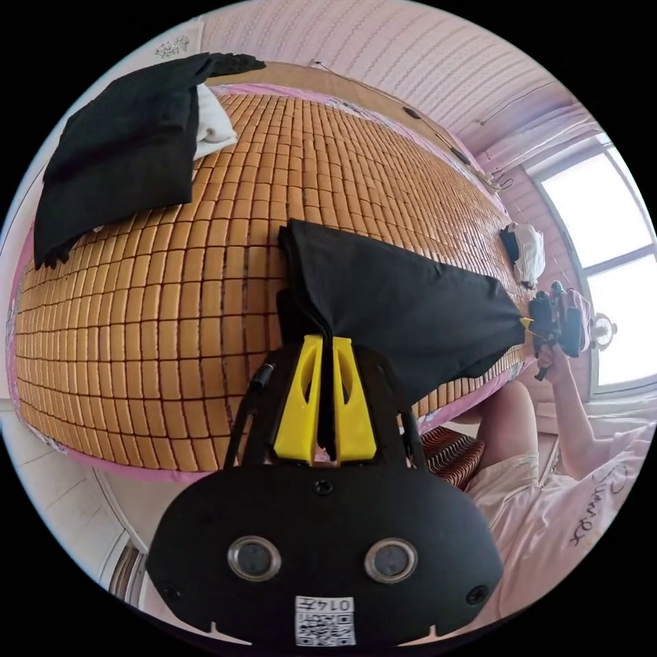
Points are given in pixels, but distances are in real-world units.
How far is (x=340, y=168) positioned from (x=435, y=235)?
0.881 feet

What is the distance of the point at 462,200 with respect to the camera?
0.528 m

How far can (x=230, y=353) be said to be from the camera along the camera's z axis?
0.197 meters

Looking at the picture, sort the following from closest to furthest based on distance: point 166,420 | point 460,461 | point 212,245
point 166,420
point 212,245
point 460,461

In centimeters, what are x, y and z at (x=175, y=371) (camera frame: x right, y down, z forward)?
(-17.1, 4.2, 17.0)

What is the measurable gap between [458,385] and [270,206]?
0.460 meters

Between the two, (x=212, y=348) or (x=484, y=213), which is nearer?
(x=212, y=348)

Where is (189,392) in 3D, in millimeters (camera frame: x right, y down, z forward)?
(-155, 65, 173)

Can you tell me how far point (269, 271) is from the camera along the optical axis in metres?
0.226

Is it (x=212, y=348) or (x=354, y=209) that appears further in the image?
(x=354, y=209)

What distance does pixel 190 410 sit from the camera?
0.559ft

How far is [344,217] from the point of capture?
0.933 feet

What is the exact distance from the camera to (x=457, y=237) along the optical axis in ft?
1.448

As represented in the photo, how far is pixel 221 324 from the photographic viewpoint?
19.9 cm

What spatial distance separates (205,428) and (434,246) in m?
0.527

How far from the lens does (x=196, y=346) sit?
184mm

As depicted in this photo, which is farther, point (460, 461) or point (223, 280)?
point (460, 461)

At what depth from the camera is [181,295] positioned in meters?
0.183

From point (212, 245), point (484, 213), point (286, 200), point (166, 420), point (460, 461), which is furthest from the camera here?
point (484, 213)

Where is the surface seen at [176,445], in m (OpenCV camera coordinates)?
(-0.176, 0.127, 0.156)

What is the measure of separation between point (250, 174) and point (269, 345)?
0.284 meters

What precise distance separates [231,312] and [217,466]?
7.17 inches
